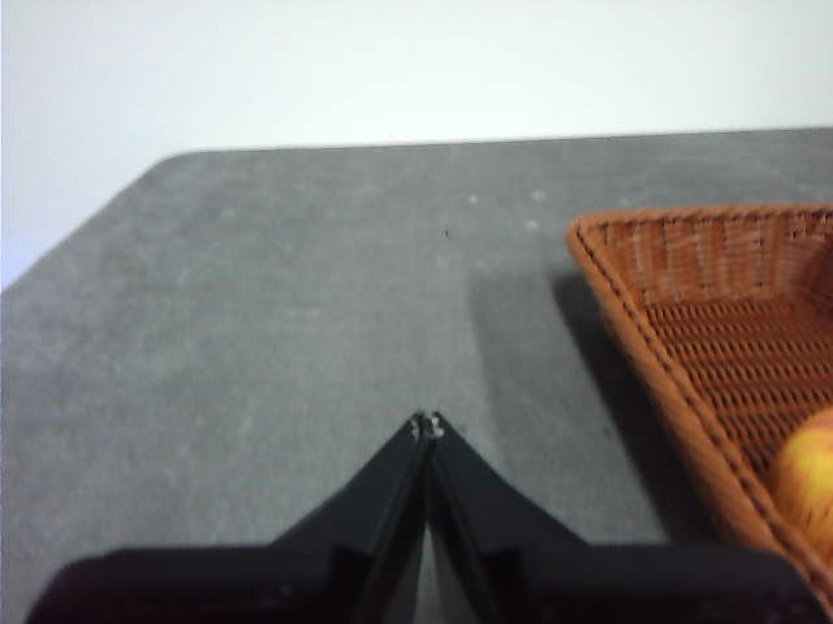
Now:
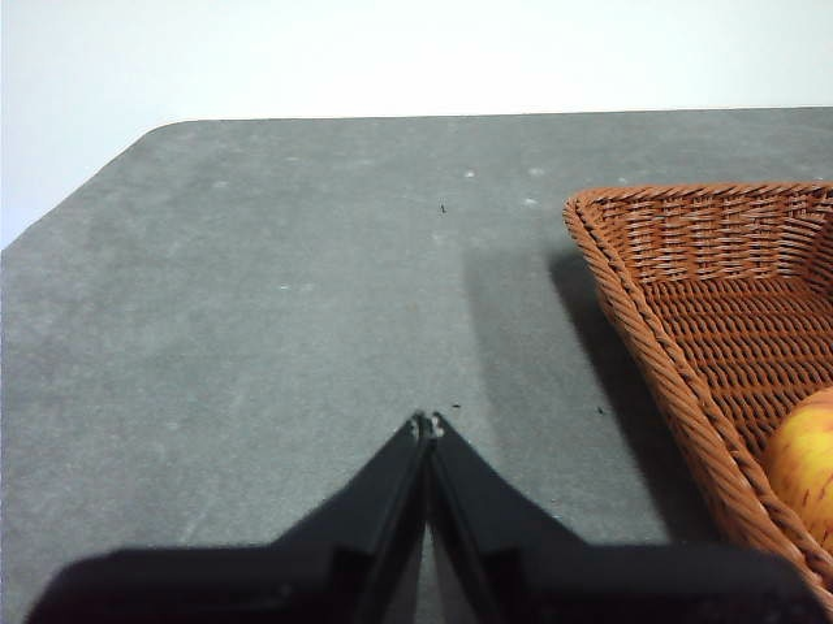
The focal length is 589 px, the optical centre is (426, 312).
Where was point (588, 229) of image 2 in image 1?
[590, 252]
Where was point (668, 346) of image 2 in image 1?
[671, 368]
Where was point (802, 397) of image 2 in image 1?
[805, 418]
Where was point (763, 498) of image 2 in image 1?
[767, 518]
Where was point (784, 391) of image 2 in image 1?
[788, 413]
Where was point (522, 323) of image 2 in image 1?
[527, 345]
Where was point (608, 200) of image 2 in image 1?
[609, 224]
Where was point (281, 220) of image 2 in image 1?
[288, 246]
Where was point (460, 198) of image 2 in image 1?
[463, 222]
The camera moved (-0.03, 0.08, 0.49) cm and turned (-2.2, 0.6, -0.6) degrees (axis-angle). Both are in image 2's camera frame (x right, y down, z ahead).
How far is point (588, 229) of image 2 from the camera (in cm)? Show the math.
Match in image 1: (590, 252)
Lens distortion: small
With the camera's turn undone = (590, 252) rotated by (2.2, -0.6, 0.6) degrees = (585, 231)
Parallax in x = 585 - 588 = -3 px, too small to triangulate
Estimated depth ≈ 33.5 cm
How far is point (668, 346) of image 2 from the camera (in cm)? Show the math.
Match in image 1: (671, 368)
Lens distortion: small
With the camera's turn undone = (671, 368) rotated by (2.2, -0.6, 0.6) degrees = (663, 348)
Parallax in x = 663 - 668 = -5 px, too small to triangulate
Estimated depth ≈ 24.0 cm
